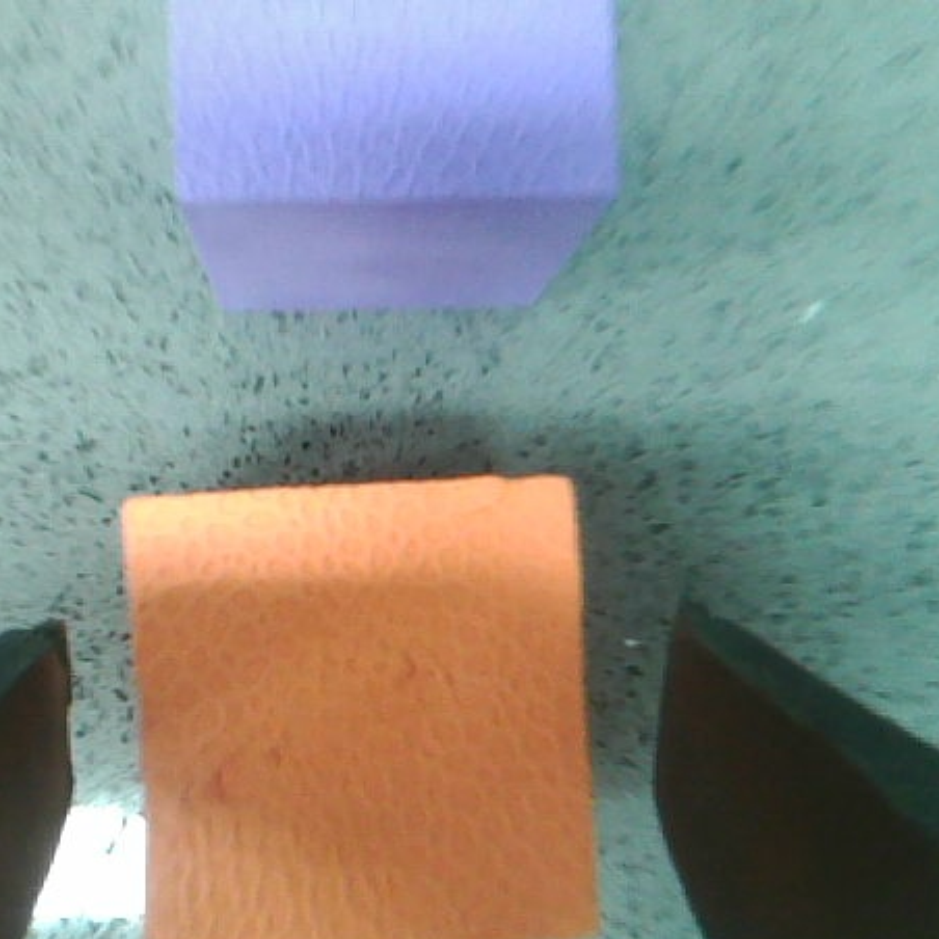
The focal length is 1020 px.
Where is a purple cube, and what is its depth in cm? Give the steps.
Pixel: (385, 154)
Edges: (177, 154), (615, 154)
Span in the image = 615 - 177 = 438 px
Real span: about 6.0 cm
Distance = focal length * real span / span in the image = 1020 * 6.0 / 438 = 14.0 cm
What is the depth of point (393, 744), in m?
0.132
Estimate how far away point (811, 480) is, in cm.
19.7
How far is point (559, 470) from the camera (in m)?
0.196
